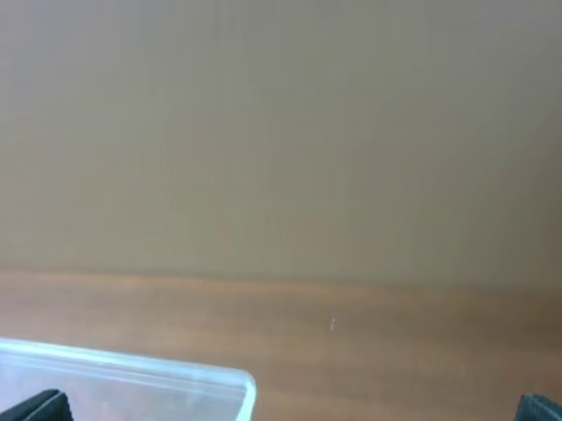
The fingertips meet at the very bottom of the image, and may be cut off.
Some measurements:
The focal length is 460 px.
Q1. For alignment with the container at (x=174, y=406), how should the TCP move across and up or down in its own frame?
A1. 10.2 cm left, then 20.3 cm down

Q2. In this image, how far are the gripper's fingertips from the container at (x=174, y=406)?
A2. 31.3 cm

